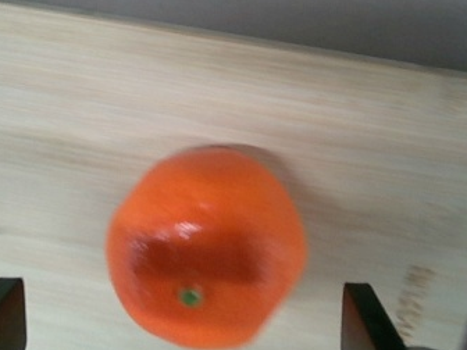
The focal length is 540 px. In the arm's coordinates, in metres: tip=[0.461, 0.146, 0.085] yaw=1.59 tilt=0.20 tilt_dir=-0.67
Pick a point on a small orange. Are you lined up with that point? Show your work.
Small orange: at (206, 245)
Where the gripper would land: (196, 273)
Error right in the picture ≈ 0.003 m
Error up in the picture ≈ 0.010 m
Picture right, in the arm's axes = (cos(yaw), sin(yaw)) = (cos(1.59), sin(1.59)) = (-0.019, 1.000)
Picture up, in the arm's axes = (-sin(yaw), cos(yaw)) = (-1.000, -0.019)
Move = error right × picture right + error up × picture up = 0.003 × (-0.019, 1.000) + 0.010 × (-1.000, -0.019) = (-0.010, 0.003) m
Target = tip + move = (0.461, 0.146) + (-0.010, 0.003) = (0.451, 0.149) m
Distance to move = √((-0.010)² + 0.003²) = 0.010 m
Lined up (within 0.02 m)? 0.010 < 0.02, so yes
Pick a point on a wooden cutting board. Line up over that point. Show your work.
Wooden cutting board: at (45, 109)
Where the gripper would land: (196, 273)
Error right in the picture ≈ -0.075 m
Error up in the picture ≈ 0.044 m
Picture right, in the arm's axes = (cos(yaw), sin(yaw)) = (cos(1.59), sin(1.59)) = (-0.019, 1.000)
Picture up, in the arm's axes = (-sin(yaw), cos(yaw)) = (-1.000, -0.019)
Move = error right × picture right + error up × picture up = -0.075 × (-0.019, 1.000) + 0.044 × (-1.000, -0.019) = (-0.043, -0.076) m
Target = tip + move = (0.461, 0.146) + (-0.043, -0.076) = (0.418, 0.070) m
Distance to move = √((-0.043)² + (-0.076)²) = 0.087 m
Already lined up (within 0.02 m)? 0.087 ≥ 0.02, so no
